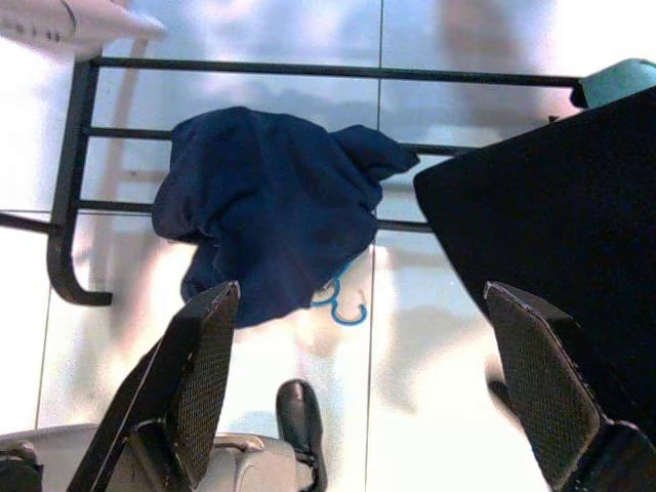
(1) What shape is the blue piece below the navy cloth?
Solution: It is curved like a hook.
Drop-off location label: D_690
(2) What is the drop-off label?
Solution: The drop-off label is D_690.
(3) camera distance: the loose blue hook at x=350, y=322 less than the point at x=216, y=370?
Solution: no
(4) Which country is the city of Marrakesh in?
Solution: Marrakesh is in Morocco.
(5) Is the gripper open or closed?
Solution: The gripper is open, with its two fingers spread apart.
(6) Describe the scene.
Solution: A dark metal rack with horizontal bars stands against a pale tiled surface, with a crumpled navy cloth draped over it. A blue hook pokes out below the cloth, and a large black piece of material hangs on the right. Two dark gripper fingers reach in from the bottom of the view.
